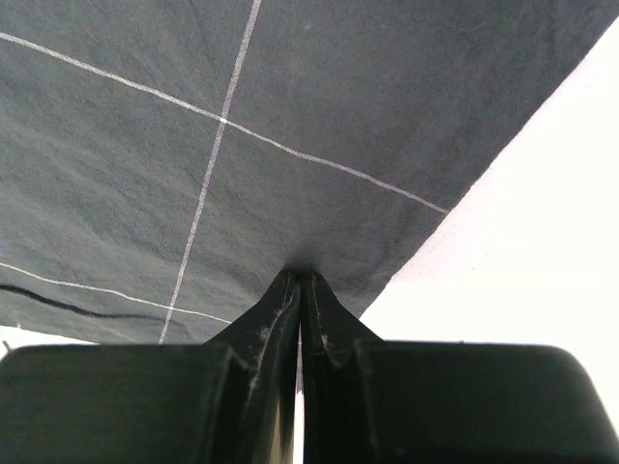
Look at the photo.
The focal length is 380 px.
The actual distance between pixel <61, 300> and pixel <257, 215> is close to 96 mm.
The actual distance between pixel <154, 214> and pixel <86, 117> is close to 35 mm.
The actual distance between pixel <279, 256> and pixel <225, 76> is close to 66 mm.
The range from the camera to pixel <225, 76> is 96 mm.
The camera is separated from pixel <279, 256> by 139 mm.
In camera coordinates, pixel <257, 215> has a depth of 127 mm.
